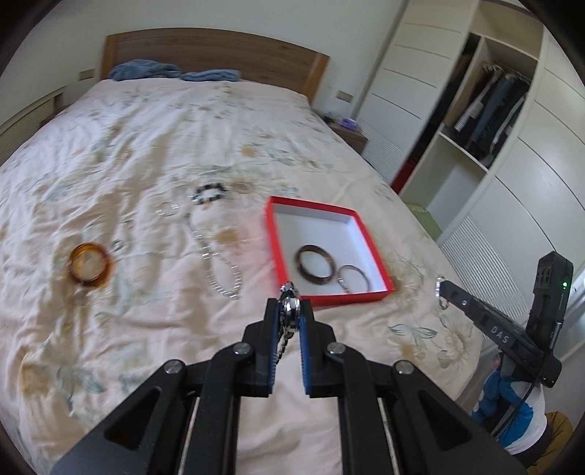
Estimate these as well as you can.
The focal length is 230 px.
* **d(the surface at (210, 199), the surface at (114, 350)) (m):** 0.314
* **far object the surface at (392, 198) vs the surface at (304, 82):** surface at (304, 82)
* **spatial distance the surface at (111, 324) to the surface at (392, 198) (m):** 0.771
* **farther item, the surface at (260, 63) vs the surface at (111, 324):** surface at (260, 63)
